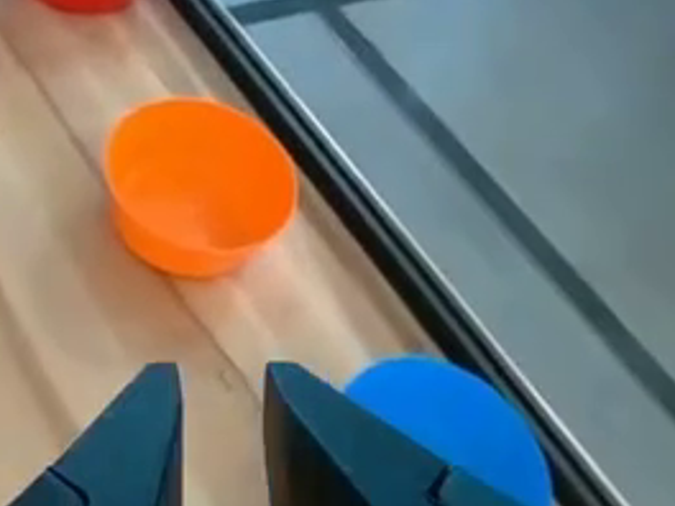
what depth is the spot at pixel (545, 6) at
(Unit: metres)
Approximately 2.570 metres.

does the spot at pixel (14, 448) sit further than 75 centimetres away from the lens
nope

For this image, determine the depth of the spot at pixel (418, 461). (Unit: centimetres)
It's roughly 8.1 centimetres from the lens.

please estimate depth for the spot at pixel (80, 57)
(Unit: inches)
Roughly 22.6 inches.

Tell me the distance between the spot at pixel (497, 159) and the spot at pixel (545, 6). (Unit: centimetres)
approx 72.0 centimetres

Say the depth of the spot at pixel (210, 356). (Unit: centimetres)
The camera is 47.4 centimetres from the spot at pixel (210, 356).

